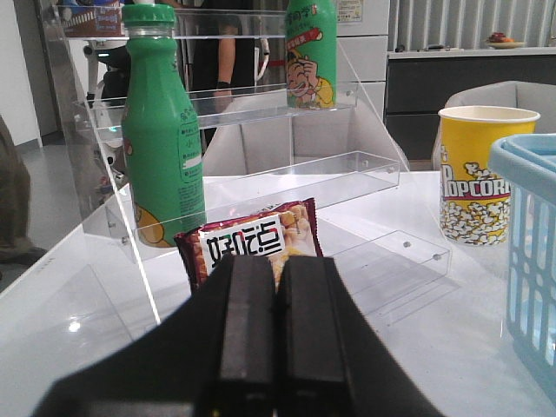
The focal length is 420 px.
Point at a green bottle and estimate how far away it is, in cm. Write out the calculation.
Location: (161, 139)
Endpoints: (121, 127), (197, 118)
Size in the image = sqrt((197 - 121)^2 + (127 - 118)^2) = 77 px
True size ≈ 6.4 cm
Depth = focal length * true size / size in the image = 420 * 6.4 / 77 = 34.9 cm
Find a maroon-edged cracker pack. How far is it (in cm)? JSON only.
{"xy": [252, 248], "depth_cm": 37.4}
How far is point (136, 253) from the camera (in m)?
0.343
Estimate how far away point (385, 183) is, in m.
0.537
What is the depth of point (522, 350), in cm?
37.4
